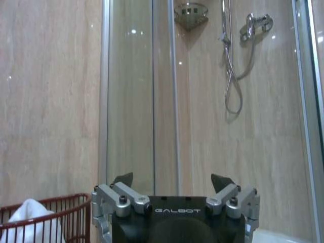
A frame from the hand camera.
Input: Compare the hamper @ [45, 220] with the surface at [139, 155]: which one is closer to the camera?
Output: The hamper @ [45, 220], it seems.
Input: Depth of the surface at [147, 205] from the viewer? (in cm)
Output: The camera is 12.3cm from the surface at [147, 205].
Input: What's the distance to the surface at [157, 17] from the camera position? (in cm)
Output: It's about 67.3cm away.
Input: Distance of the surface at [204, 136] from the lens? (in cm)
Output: Looks like 136.9cm.
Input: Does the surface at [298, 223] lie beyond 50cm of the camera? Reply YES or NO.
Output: YES
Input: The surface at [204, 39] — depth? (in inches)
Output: The depth is 57.7in.
